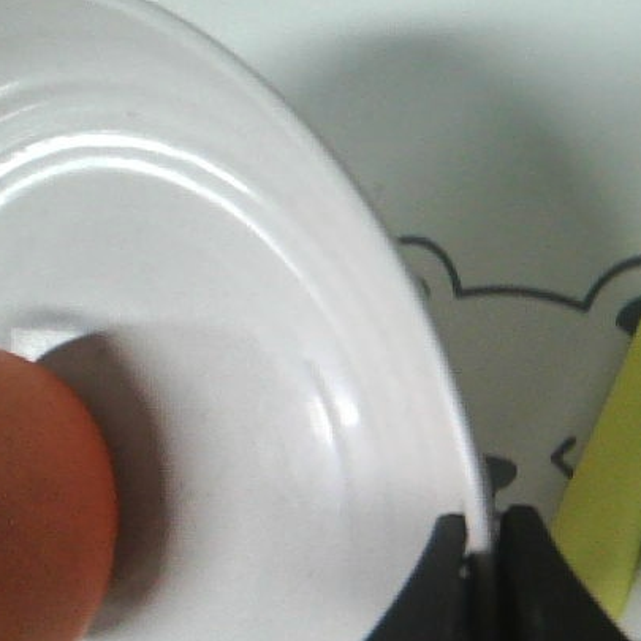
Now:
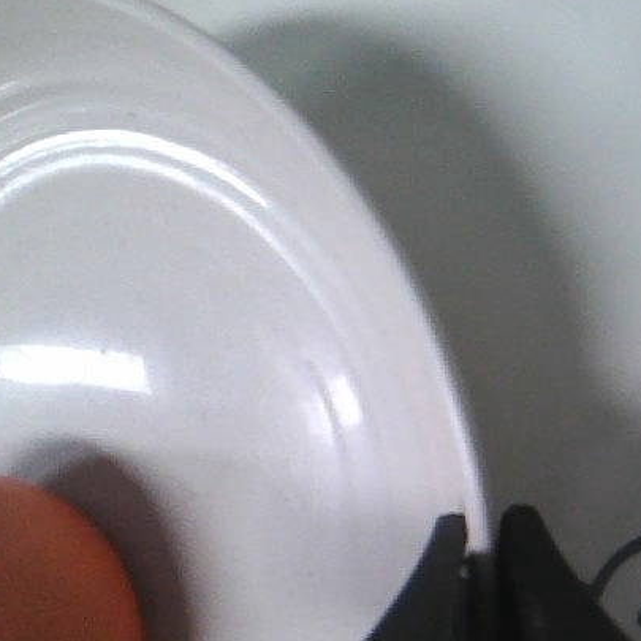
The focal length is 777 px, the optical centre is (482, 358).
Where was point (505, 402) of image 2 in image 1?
[519, 176]
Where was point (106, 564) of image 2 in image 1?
hidden
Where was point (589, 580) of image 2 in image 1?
[581, 296]
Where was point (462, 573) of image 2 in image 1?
on the gripper
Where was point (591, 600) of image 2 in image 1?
on the gripper
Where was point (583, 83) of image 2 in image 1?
out of view
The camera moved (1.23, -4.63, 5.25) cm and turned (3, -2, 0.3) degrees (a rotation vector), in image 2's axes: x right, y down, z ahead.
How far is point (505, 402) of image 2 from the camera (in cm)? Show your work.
In image 1: (519, 176)
Lens distortion: small
Corrected for the turn = (519, 176) rotated by (-3, 2, -0.3) degrees = (545, 218)
Disparity in y = 218 - 402 = -184 px
Pixels from centre = 218 - 358 = -140 px
Depth = (focal length * move down - pixels from centre * move ahead) / disparity = (777 * (-4.63) - (-140) * 5.25) / (-184) = (-3597.51 - (-735)) / (-184) = -2862.51 / (-184) = 15.6 cm
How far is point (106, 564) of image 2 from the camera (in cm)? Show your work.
In image 1: hidden, so can't triangulate
Estimated depth: about 16.3 cm
